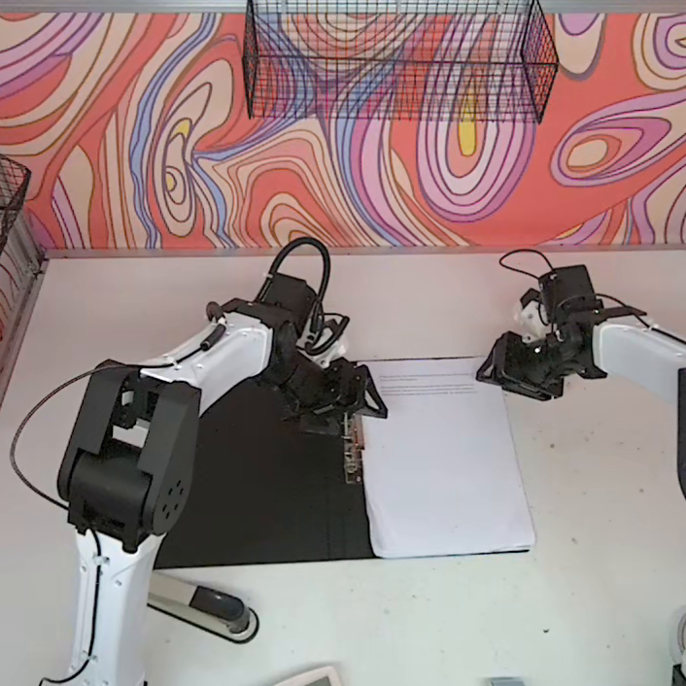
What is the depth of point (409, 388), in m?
1.057
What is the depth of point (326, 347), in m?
0.898
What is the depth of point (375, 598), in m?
0.862
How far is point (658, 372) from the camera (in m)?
0.680
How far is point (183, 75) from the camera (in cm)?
102.6
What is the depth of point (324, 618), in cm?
84.7
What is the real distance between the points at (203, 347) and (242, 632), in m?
0.379
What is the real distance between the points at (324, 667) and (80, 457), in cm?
38.4
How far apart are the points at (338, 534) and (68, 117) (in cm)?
73.0
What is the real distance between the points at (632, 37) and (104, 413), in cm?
87.4
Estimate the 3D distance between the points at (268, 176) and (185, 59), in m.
0.227
